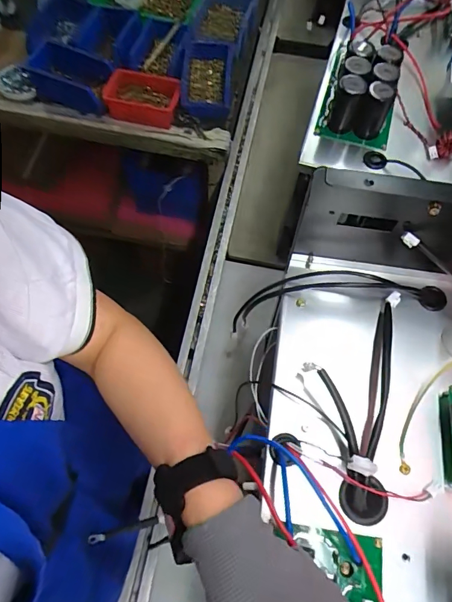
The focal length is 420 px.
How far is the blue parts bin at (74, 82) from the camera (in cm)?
85.2
